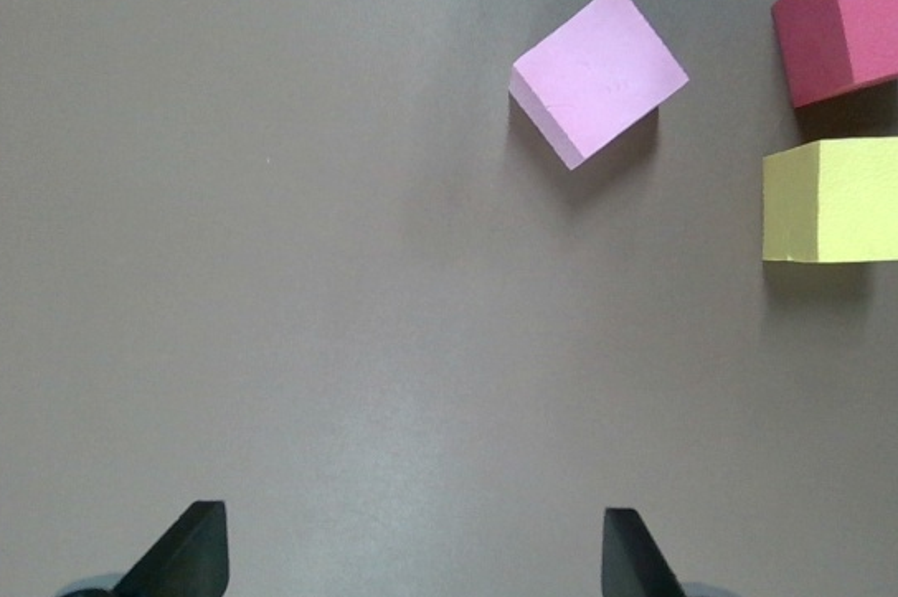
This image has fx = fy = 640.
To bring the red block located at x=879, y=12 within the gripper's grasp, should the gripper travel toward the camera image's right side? yes
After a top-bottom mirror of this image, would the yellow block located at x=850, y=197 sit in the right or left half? right
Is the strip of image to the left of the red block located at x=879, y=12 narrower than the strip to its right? no
